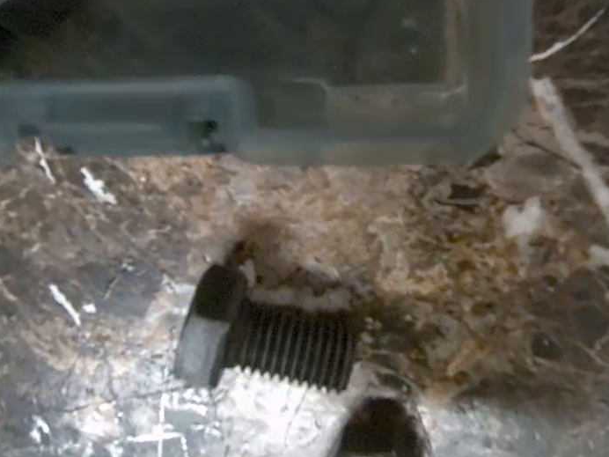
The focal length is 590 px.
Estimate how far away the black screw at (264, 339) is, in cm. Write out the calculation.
Actual size ~ 3.4 cm
Edges: (187, 313), (352, 369)
Size in the image = sqrt((352 - 187)**2 + (369 - 313)**2) = 174 px
Depth = focal length * actual size / size in the image = 590 * 3.4 / 174 = 11.5 cm
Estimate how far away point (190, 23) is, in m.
0.12
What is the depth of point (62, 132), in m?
0.08
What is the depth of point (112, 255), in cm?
13.2
